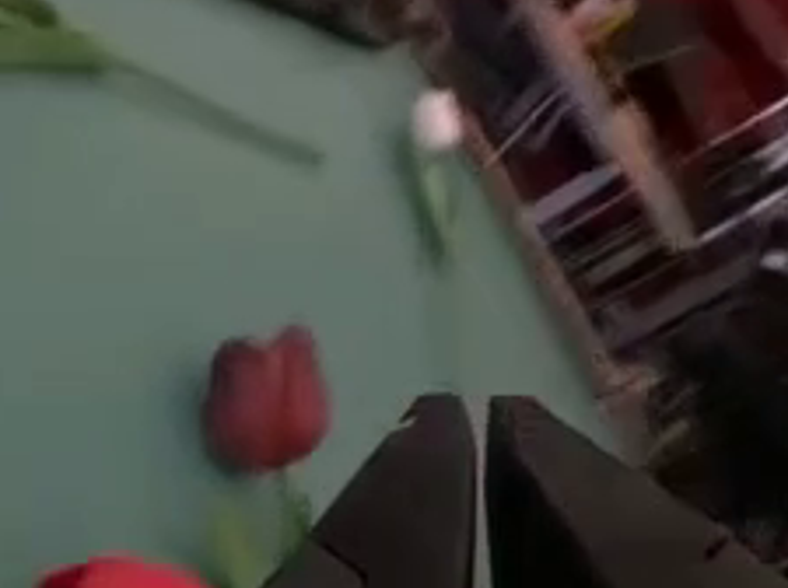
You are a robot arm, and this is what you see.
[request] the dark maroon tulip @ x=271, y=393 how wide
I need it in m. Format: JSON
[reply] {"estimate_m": 0.040}
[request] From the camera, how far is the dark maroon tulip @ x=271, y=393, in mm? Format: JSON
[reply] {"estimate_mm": 360}
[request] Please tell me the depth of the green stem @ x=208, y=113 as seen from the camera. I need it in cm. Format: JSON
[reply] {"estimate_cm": 50.5}
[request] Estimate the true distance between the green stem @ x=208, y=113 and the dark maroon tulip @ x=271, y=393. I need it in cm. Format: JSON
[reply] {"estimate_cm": 18.4}
